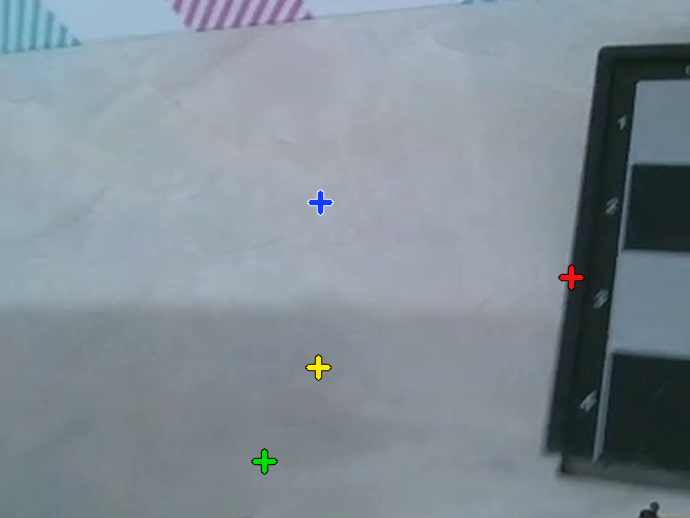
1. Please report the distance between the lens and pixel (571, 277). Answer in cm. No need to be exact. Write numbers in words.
twenty-nine centimetres
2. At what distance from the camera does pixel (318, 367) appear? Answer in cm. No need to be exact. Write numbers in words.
thirty-six centimetres
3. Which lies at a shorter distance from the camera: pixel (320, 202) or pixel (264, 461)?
pixel (264, 461)
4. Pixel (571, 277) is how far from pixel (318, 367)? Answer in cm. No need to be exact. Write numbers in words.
thirteen centimetres
